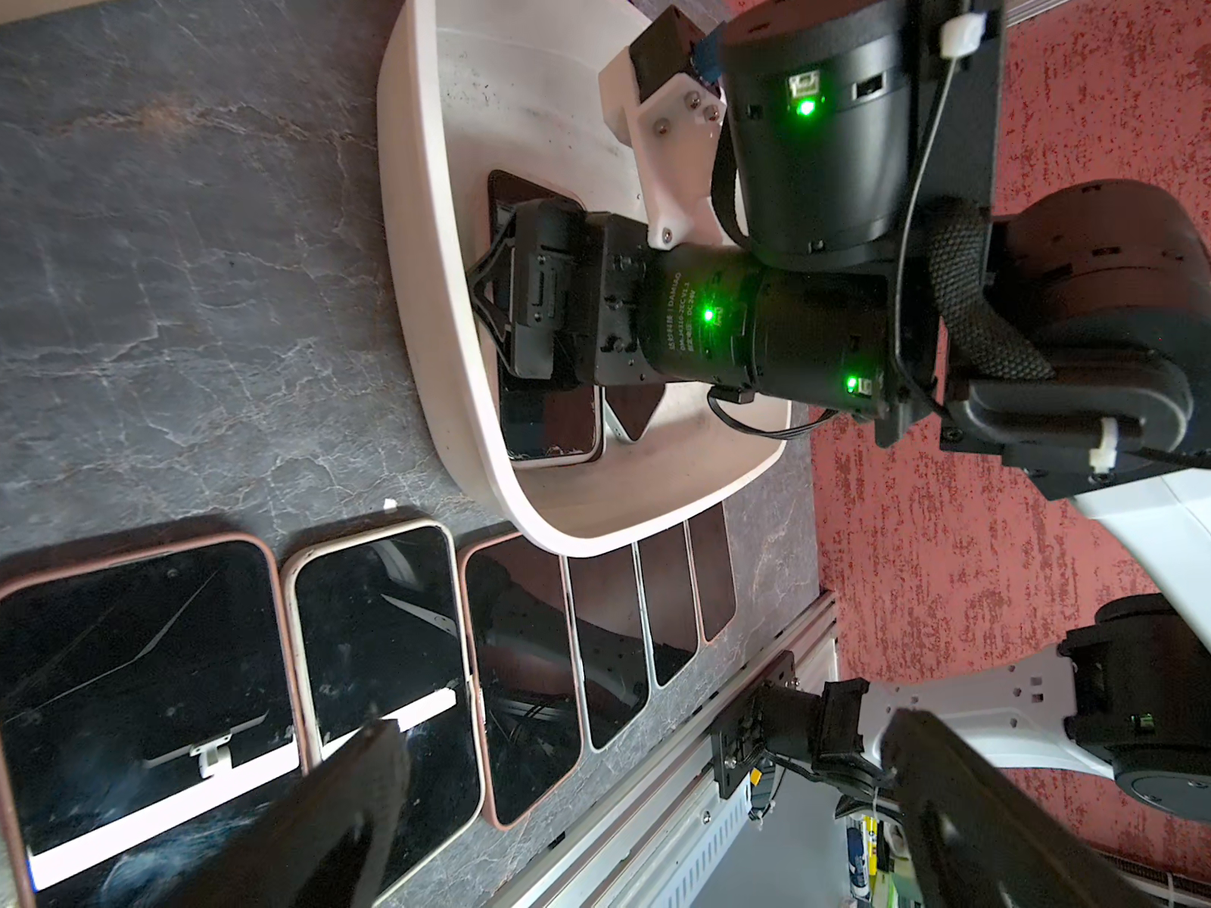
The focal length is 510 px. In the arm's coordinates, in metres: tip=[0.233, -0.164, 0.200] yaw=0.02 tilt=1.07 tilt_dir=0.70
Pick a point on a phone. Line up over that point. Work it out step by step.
Phone: at (551, 414)
Where the gripper would land: (272, 622)
Error right in the picture ≈ 0.138 m
Error up in the picture ≈ 0.096 m
Picture right, in the arm's axes = (cos(yaw), sin(yaw)) = (cos(0.02), sin(0.02)) = (1.000, 0.020)
Picture up, in the arm's axes = (-sin(yaw), cos(yaw)) = (-0.020, 1.000)
Move = error right · picture right + error up · picture up = 0.138 · (1.000, 0.020) + 0.096 · (-0.020, 1.000) = (0.136, 0.099) m
Goal = tip + move = (0.233, -0.164) + (0.136, 0.099) = (0.369, -0.065) m
Length of the move = √(0.136² + 0.099²) = 0.168 m
Lined up to begin with (within 0.02 m)? 0.168 ≥ 0.02, so no
